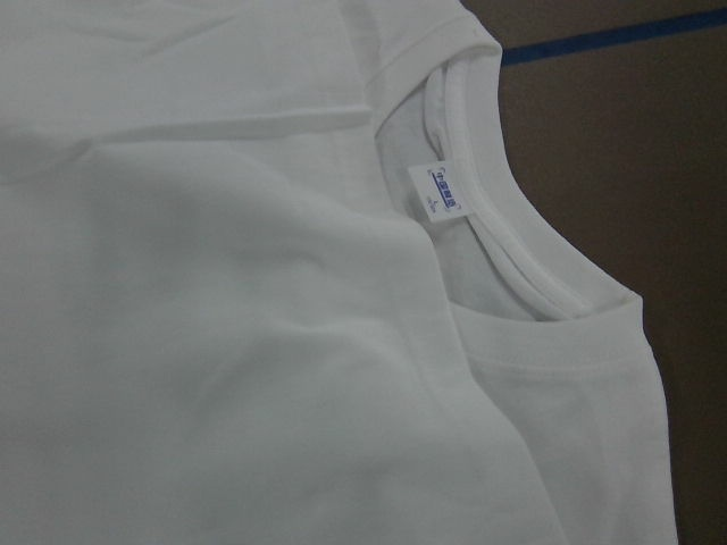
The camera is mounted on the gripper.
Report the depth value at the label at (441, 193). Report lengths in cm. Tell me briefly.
Around 25.4cm.
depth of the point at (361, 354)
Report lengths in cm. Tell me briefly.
It's roughly 23.3cm from the lens.
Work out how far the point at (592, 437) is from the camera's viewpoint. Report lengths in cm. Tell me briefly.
Looks like 22.0cm.
